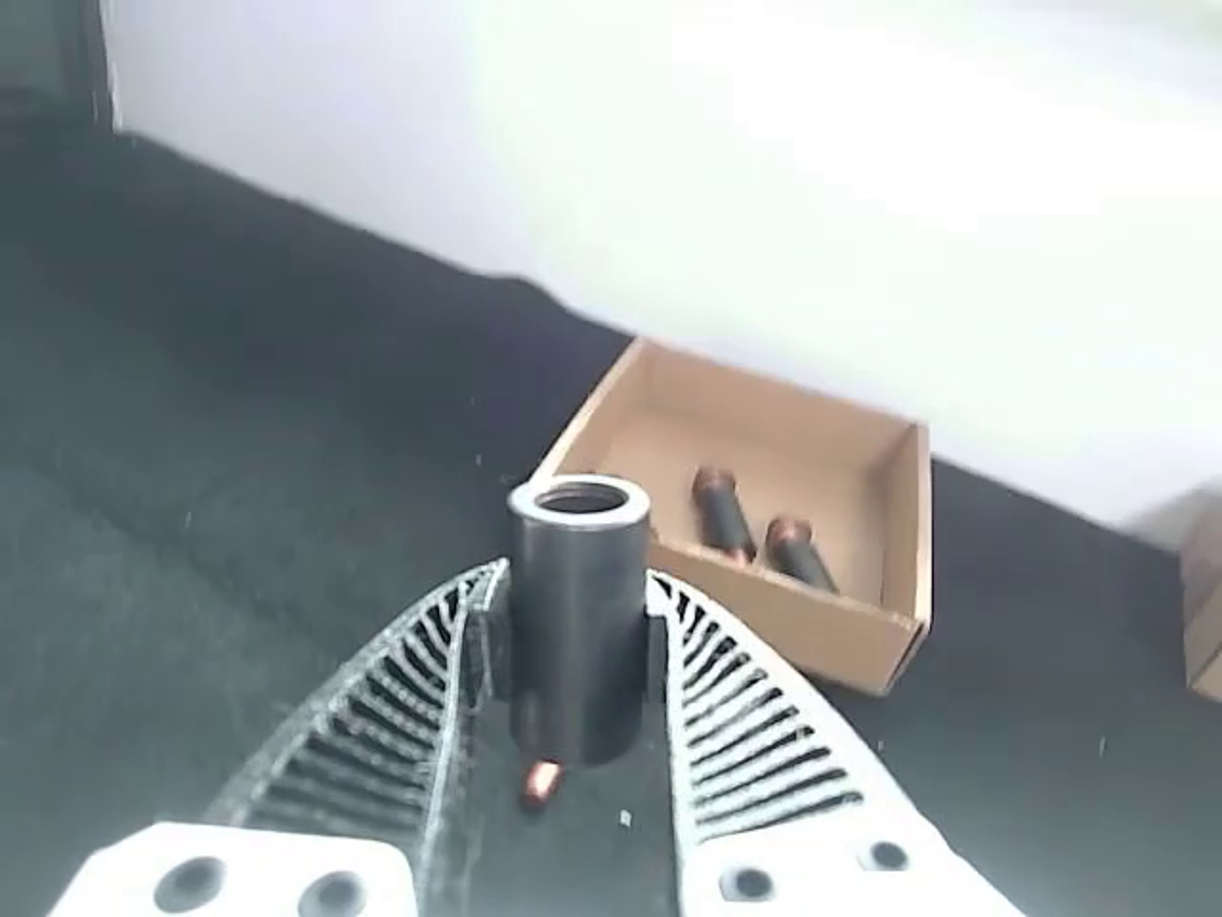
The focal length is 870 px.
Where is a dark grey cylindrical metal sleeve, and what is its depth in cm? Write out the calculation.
Position in the image: (579, 640)
Edge pixels: (579, 474), (579, 765)
Size in the image = 765 − 474 = 291 px
True size ≈ 4.3 cm
Distance from the camera = focal length × true size ÷ size in the image = 870 × 4.3 ÷ 291 = 12.9 cm
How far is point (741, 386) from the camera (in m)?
0.451
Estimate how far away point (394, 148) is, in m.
0.562
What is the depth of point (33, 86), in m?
0.643
